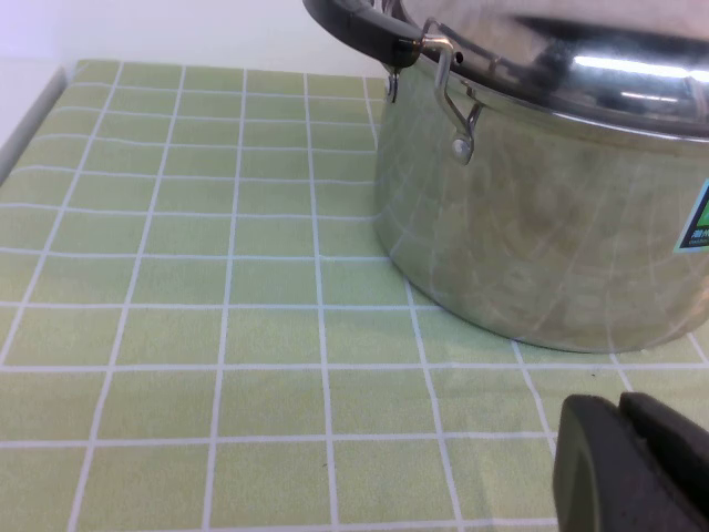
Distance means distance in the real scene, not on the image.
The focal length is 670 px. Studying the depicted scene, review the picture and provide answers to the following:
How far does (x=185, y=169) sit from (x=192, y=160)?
0.041 feet

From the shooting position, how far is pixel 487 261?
12.71 inches

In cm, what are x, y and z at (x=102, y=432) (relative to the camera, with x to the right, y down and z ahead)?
(-10.7, 6.8, 29.0)

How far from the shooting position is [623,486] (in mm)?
82

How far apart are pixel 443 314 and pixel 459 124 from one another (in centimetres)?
11.5

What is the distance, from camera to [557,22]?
26.3 cm

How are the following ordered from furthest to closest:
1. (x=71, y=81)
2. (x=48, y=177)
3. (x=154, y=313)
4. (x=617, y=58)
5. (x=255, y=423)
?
1. (x=71, y=81)
2. (x=48, y=177)
3. (x=154, y=313)
4. (x=255, y=423)
5. (x=617, y=58)

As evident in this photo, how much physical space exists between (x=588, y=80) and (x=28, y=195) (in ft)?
1.102

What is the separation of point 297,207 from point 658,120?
0.236 m

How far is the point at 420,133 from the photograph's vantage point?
0.317 metres

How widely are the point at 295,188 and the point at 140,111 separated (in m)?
0.156

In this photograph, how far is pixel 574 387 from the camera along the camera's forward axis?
332 millimetres

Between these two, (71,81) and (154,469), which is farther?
(71,81)

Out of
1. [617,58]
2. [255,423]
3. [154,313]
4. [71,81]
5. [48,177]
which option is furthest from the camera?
[71,81]

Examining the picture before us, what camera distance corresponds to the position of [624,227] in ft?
0.930

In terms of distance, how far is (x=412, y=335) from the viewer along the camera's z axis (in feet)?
1.150

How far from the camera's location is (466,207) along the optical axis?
0.312m

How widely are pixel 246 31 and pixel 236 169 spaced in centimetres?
17.2

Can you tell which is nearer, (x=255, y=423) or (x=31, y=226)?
(x=255, y=423)

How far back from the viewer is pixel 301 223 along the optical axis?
421mm

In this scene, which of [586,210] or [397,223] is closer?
[586,210]

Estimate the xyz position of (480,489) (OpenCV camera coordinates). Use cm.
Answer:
(5.5, 9.0, 28.3)

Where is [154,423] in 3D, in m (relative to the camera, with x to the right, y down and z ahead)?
(-0.086, 0.065, 0.296)
